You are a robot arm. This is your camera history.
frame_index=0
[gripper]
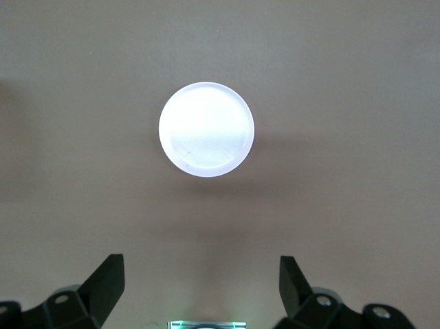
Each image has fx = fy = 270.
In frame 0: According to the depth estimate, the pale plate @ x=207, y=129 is 528 millimeters from the camera.
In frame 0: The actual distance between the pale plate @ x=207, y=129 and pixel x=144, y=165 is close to 150 millimeters.
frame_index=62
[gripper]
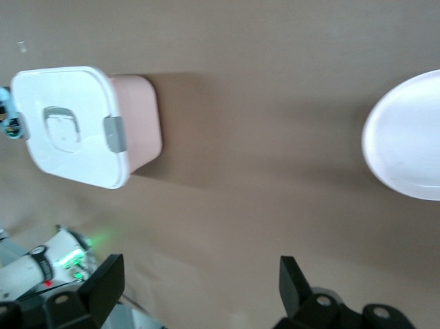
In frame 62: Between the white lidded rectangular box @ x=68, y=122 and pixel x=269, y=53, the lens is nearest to pixel x=269, y=53.
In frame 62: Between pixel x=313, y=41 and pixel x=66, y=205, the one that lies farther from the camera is pixel x=66, y=205.
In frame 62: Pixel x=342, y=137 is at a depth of 437 millimeters.
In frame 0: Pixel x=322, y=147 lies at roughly 542 millimeters from the camera.
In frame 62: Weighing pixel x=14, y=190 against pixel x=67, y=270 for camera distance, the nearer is pixel x=67, y=270.
